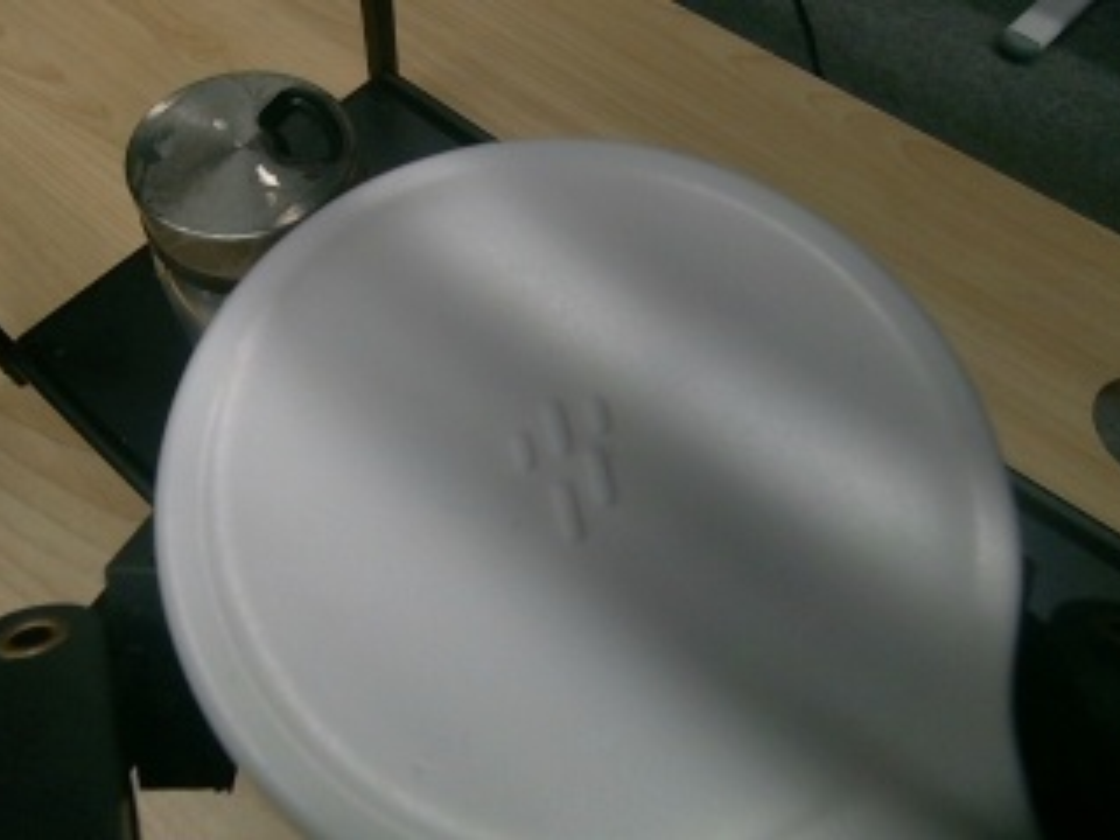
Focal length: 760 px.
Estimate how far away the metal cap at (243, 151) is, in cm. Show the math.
Physical span ≈ 5.4 cm
Endpoints: (148, 231), (320, 89)
Apparent span = √((320 − 148)² + (231 − 89)²) = 223 px
Distance from the camera = focal length × physical span / apparent span = 760 × 5.4 / 223 = 18.4 cm
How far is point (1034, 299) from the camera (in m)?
0.306
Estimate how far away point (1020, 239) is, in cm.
32.1
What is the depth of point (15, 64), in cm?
36.4
